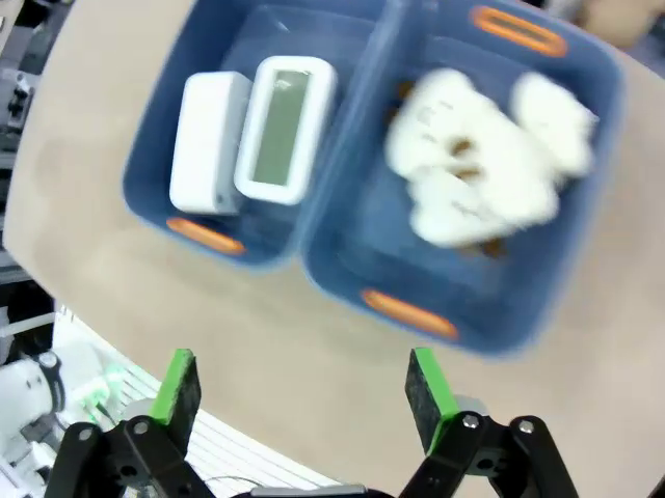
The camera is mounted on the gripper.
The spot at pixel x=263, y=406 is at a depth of 42.2 cm.
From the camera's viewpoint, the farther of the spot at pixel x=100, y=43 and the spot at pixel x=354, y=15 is the spot at pixel x=100, y=43.
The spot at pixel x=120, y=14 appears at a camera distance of 41.7 cm.
